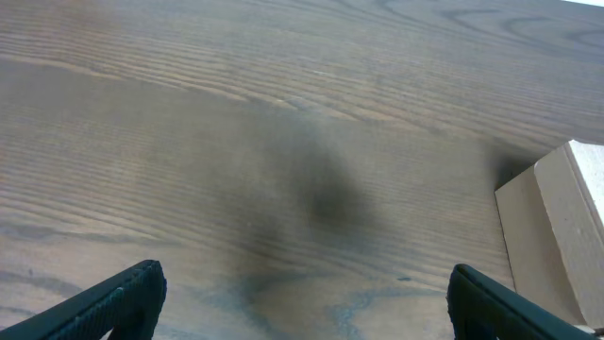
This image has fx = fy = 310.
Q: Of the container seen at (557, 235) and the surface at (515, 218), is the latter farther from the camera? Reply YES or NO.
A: YES
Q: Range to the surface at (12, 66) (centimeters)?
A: 37.8 centimeters
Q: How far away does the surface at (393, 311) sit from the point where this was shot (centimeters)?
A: 27.0 centimeters
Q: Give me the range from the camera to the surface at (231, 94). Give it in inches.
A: 14.9 inches
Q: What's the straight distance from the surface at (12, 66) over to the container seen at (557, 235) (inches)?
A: 24.0 inches
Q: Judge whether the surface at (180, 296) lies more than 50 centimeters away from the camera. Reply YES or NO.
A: NO
